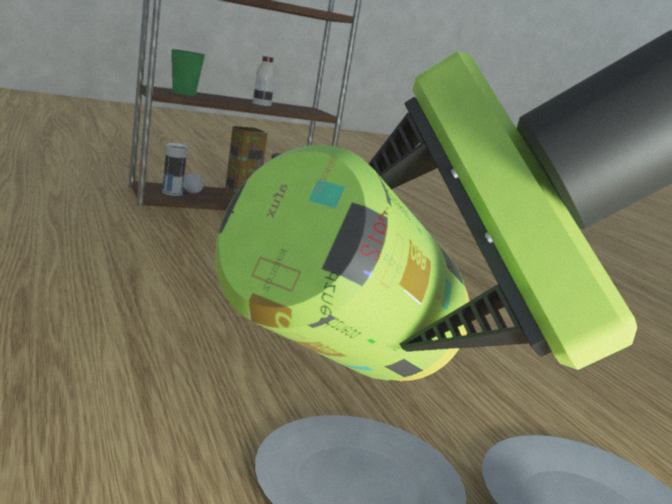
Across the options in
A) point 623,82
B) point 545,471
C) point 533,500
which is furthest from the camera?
point 545,471

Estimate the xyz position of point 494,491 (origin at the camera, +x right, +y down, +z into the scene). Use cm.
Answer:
(17.7, 26.8, 75.8)

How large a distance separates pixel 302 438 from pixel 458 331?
1.895ft

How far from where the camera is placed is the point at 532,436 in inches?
34.97

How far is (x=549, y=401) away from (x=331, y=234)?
899 millimetres

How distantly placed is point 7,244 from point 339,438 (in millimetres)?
825

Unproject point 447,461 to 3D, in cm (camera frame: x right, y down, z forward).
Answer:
(13.2, 24.9, 80.6)

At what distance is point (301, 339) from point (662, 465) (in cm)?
83.8

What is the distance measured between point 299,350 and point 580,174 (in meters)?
0.85

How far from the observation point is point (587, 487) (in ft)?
2.71

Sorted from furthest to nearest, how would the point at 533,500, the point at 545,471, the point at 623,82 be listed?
the point at 545,471 → the point at 533,500 → the point at 623,82

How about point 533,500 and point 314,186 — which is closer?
point 314,186

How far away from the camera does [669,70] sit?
0.24m

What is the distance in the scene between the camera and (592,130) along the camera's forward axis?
0.25 metres

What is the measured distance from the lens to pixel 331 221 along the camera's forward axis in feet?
0.79

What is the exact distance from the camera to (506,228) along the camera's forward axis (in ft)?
0.87

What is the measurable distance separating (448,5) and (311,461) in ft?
12.36

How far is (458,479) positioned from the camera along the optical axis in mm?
775

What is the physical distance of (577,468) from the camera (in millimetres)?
859

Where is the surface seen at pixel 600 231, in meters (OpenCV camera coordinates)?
(0.930, -0.072, 2.385)

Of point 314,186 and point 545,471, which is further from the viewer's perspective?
point 545,471

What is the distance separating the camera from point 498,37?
4.26 metres

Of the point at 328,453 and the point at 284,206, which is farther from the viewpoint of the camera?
the point at 328,453
